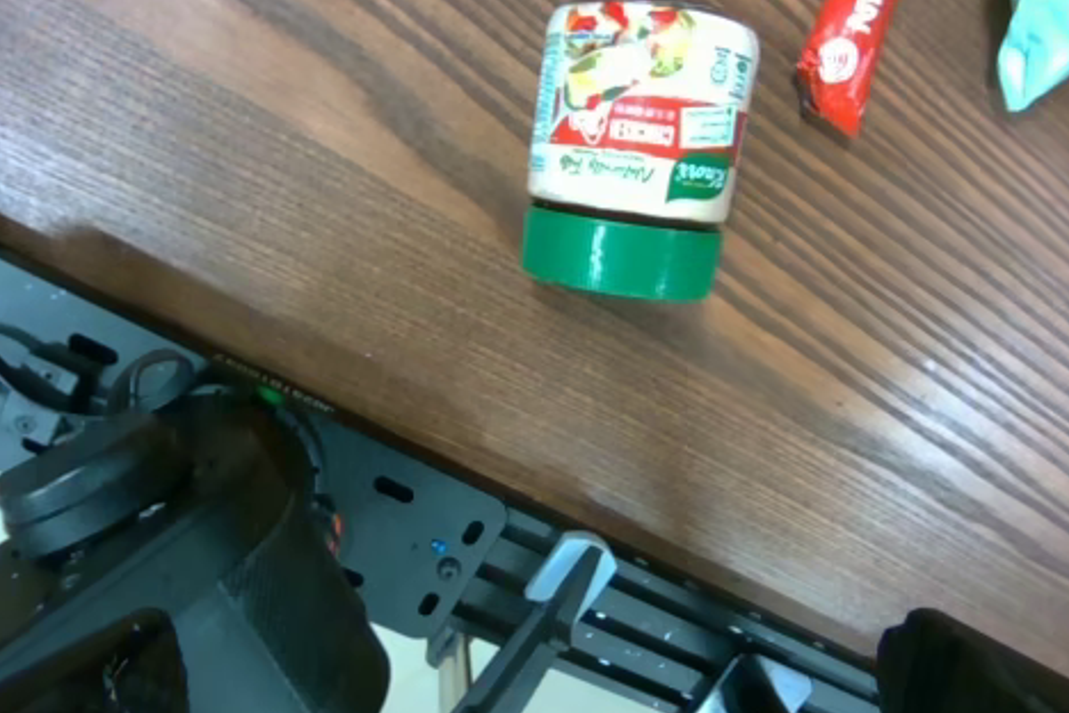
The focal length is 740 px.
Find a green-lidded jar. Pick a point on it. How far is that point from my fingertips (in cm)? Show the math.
Where the fingertips would meet: at (534, 651), depth ≈ 9.5 cm
Green-lidded jar: at (649, 62), depth ≈ 20.7 cm
Ahead = object depth - fingertip depth = 20.7 - 9.5 = 11.2 cm
Right of the fingertips ≈ 3.1 cm
Down from the fingertips ≈ -12.5 cm
Distance = √(ahead² + right² + down²) = √(11.2² + 3.1² + (-12.5)²) = 17.1 cm
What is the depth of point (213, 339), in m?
0.276
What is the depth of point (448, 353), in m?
0.291
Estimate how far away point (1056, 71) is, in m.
0.273
